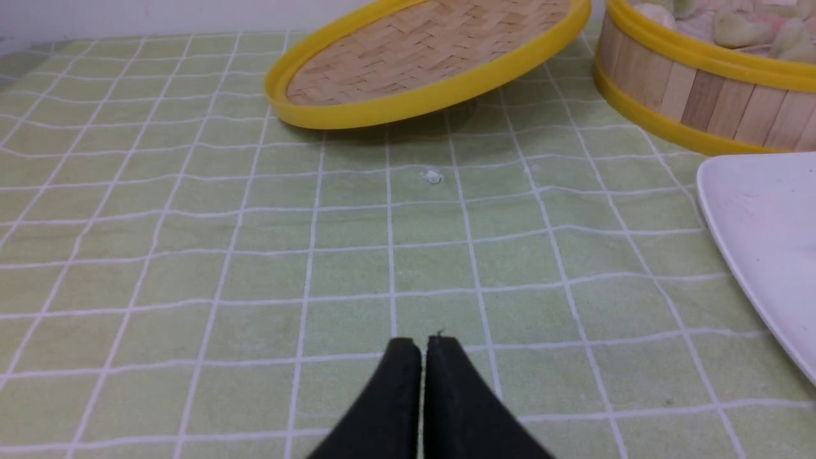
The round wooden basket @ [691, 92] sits 39.2 centimetres from the camera.
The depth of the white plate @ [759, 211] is 34.8 centimetres.
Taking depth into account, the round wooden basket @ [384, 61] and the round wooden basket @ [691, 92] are 24.6 centimetres apart.
